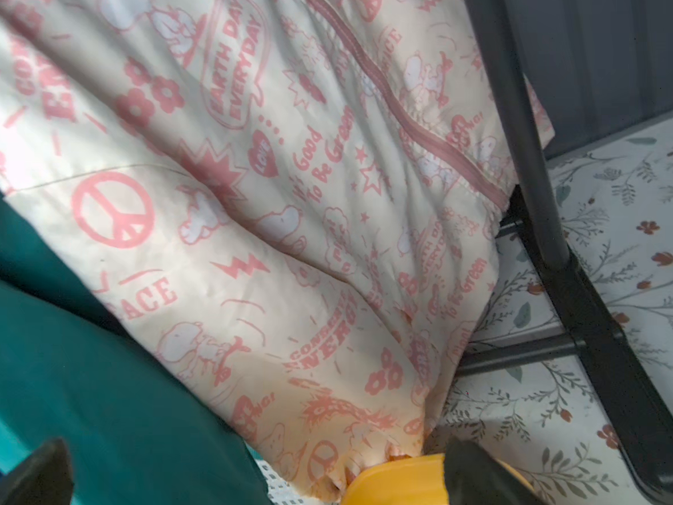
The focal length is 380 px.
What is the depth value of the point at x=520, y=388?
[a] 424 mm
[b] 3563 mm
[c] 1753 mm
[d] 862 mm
[a] 424 mm
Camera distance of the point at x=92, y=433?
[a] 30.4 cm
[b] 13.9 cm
[b] 13.9 cm
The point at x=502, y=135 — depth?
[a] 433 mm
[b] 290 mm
[a] 433 mm
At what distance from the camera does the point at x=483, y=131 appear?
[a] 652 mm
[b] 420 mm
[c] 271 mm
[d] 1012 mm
[b] 420 mm
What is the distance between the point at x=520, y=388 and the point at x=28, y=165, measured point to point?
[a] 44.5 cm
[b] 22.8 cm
[a] 44.5 cm
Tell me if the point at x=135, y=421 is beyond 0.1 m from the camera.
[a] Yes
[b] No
[a] Yes
